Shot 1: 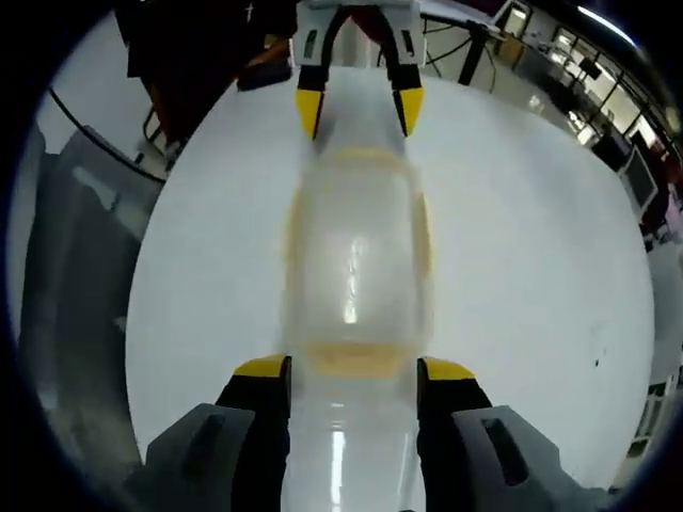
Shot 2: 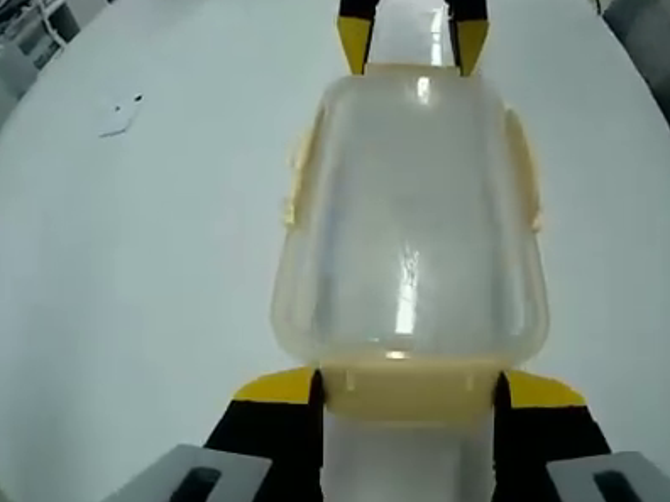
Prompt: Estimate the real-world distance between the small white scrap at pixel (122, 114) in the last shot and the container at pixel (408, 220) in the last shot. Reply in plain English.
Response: Roughly 39.4 centimetres in a straight line.

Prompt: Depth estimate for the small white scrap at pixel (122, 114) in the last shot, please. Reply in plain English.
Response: 37.1 centimetres.

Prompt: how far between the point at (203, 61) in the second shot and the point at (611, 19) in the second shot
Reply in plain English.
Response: That's roughly 54.8 centimetres.

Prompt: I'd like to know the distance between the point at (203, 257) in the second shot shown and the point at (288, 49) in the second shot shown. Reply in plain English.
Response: About 24.8 centimetres, straight-line.

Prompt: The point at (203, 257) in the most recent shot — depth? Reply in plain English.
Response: 25.0 centimetres or so.

